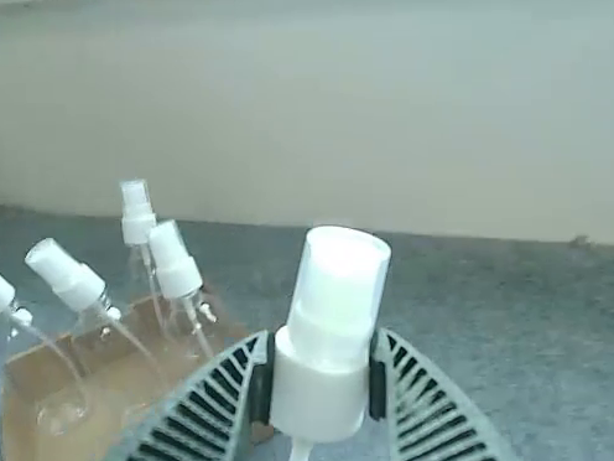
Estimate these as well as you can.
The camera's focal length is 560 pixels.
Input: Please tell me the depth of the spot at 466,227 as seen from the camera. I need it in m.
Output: About 0.51 m.
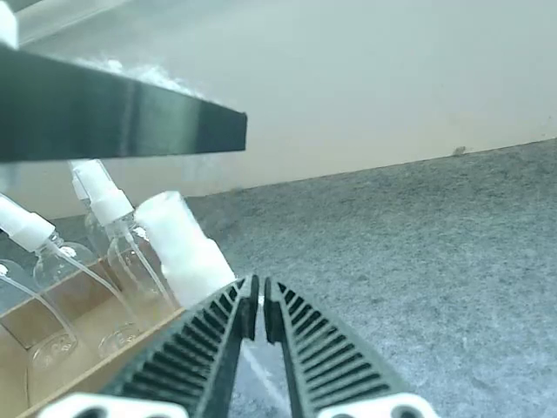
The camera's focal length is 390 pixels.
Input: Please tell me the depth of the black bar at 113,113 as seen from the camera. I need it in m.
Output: About 0.09 m.
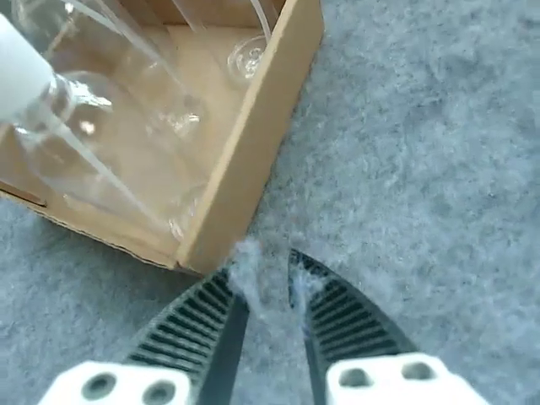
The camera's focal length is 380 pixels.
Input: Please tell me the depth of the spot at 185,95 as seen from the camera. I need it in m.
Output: About 0.23 m.
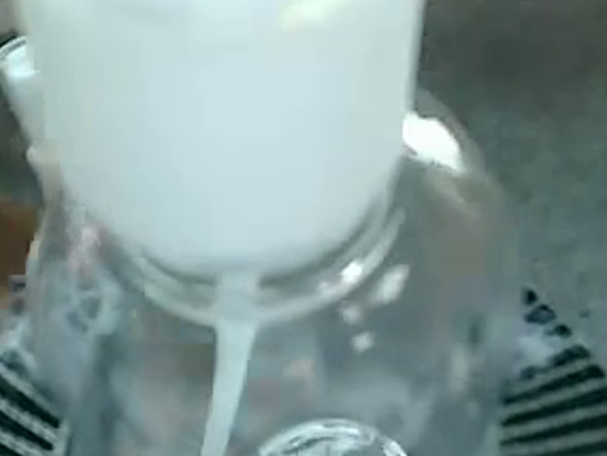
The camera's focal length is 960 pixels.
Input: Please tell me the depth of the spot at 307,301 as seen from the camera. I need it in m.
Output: About 0.09 m.
